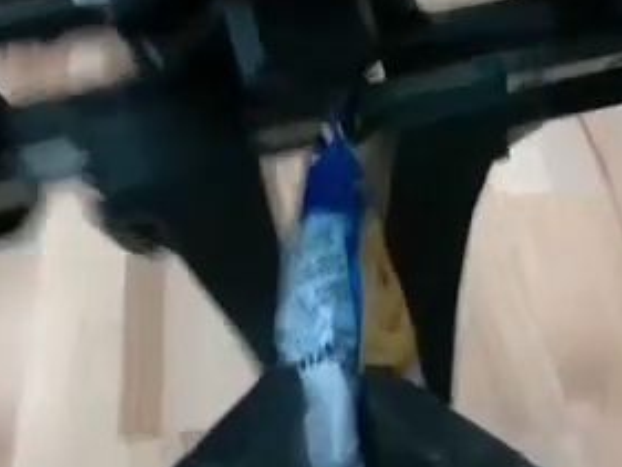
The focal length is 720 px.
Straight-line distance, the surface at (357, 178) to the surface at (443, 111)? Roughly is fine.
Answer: 2 cm
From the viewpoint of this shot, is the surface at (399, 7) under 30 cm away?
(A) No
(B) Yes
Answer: (B)
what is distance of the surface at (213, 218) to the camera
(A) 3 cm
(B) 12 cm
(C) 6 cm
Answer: (B)
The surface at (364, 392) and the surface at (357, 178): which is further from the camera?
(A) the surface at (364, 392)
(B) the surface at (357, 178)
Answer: (B)
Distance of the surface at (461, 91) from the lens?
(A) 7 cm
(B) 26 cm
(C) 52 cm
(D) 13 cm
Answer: (D)
